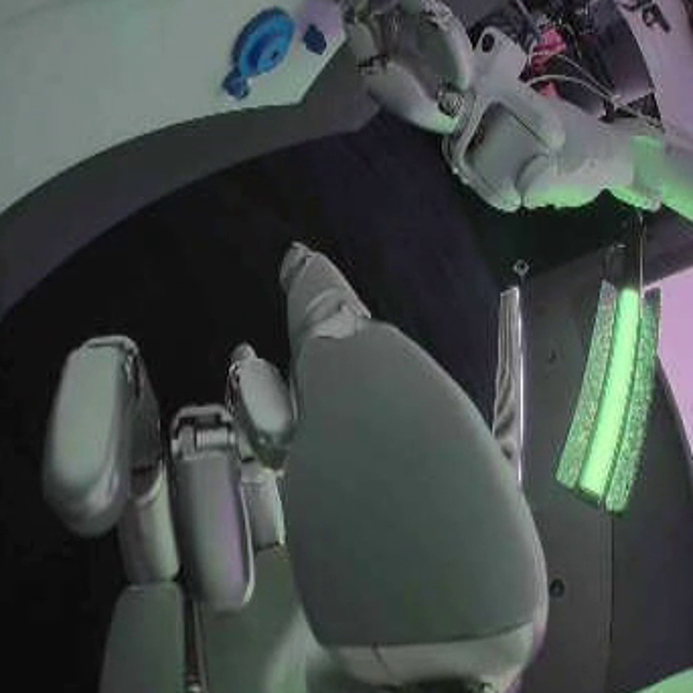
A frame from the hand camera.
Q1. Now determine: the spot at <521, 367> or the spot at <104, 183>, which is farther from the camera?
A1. Comparing how far the spot at <521, 367> and the spot at <104, 183> are from the camera, the farther is the spot at <521, 367>.

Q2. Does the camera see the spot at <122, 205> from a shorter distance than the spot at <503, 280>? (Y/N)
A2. Y

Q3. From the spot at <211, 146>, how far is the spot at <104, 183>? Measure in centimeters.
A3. From the spot at <211, 146> to the spot at <104, 183> it is 14.7 cm.

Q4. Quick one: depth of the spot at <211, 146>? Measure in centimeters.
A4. In this image, the depth of the spot at <211, 146> is roughly 29.0 cm.

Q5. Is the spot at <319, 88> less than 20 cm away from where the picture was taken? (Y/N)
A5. N

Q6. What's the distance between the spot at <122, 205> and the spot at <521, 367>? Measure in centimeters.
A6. A string stretched from the spot at <122, 205> to the spot at <521, 367> would measure 260.0 cm.

